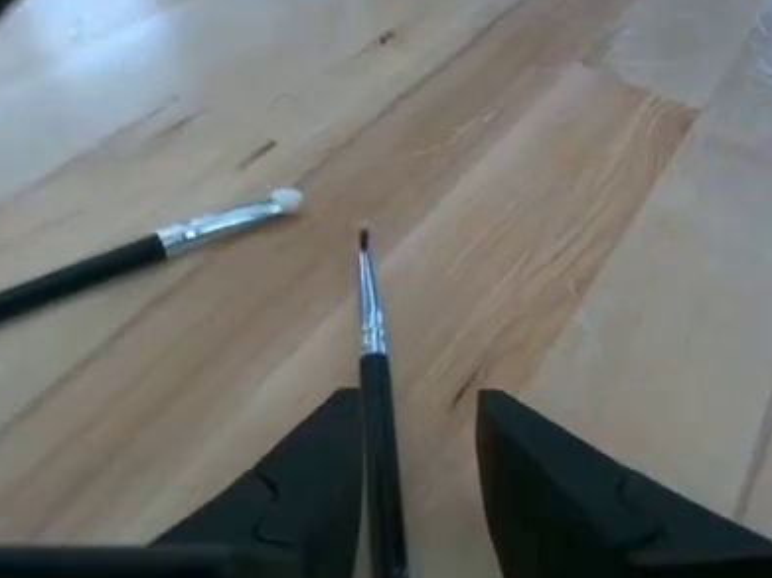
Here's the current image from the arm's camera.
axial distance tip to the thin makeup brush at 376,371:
1.0 in.
